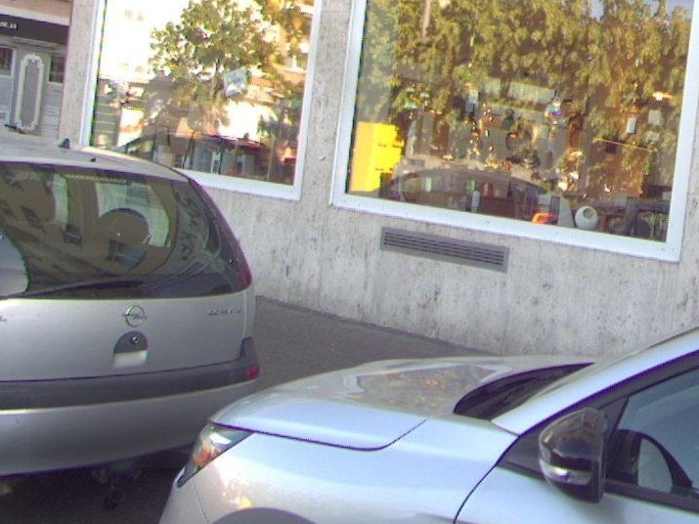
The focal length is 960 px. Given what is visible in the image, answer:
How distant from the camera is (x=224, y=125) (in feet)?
31.3

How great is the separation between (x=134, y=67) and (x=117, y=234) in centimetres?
746

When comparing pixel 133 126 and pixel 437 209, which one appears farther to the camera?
pixel 133 126

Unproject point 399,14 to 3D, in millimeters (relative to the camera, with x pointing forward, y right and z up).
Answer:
(8669, 452, 2141)

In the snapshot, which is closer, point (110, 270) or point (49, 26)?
point (110, 270)

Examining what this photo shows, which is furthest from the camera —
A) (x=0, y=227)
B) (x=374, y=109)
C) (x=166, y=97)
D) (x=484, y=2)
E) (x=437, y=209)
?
(x=484, y=2)

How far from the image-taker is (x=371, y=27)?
27.6 ft

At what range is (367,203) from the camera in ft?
27.1

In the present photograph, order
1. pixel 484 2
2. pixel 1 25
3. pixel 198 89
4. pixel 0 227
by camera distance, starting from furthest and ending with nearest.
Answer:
pixel 1 25, pixel 484 2, pixel 198 89, pixel 0 227

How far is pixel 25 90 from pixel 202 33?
17353mm

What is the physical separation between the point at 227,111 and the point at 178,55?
6.04 feet

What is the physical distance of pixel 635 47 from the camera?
12.0 m

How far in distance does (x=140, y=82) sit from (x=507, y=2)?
6.19 meters

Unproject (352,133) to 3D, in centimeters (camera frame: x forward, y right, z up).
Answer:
(835, 4, 105)

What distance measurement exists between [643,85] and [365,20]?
18.1 ft

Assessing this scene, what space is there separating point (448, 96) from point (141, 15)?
985 centimetres

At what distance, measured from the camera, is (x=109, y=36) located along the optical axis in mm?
10870

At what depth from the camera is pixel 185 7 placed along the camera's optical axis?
1151 centimetres

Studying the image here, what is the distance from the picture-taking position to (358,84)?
8.26m

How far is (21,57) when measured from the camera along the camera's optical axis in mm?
27524

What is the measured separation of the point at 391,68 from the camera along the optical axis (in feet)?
28.4

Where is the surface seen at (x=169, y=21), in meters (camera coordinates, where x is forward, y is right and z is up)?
(11.45, -1.97, 2.63)

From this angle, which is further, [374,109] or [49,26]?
[49,26]
